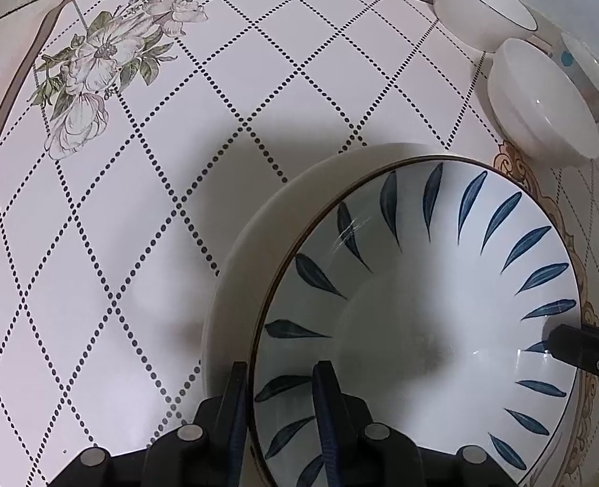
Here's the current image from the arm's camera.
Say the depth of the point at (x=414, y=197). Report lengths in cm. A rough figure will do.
14 cm

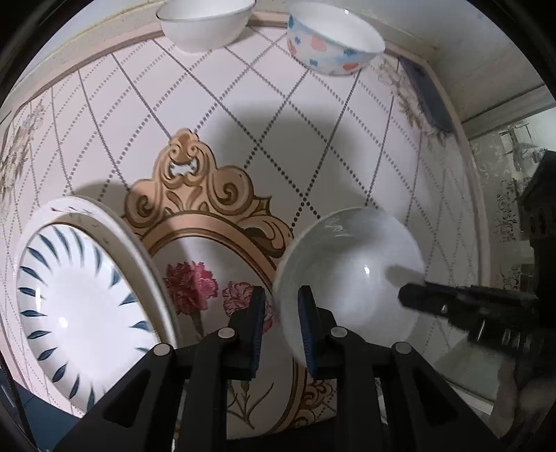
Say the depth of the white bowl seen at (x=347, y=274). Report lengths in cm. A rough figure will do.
15 cm

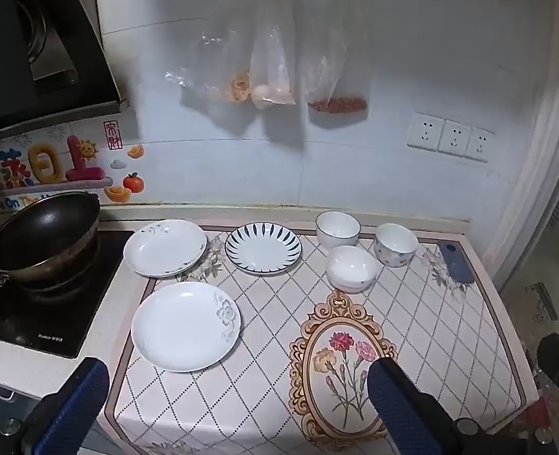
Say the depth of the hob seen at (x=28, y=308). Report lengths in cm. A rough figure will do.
56 cm

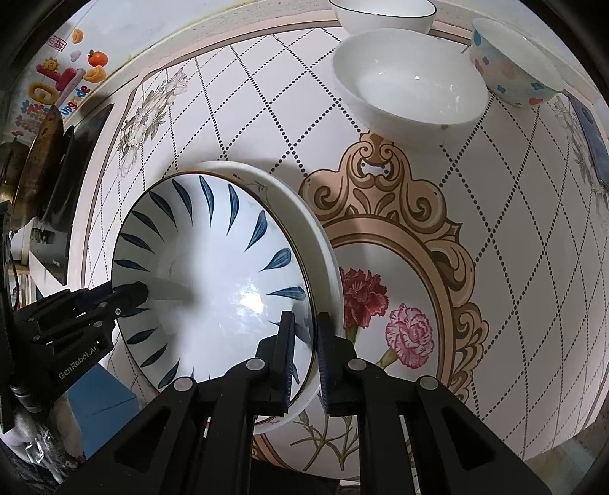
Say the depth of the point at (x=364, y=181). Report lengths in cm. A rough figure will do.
17 cm

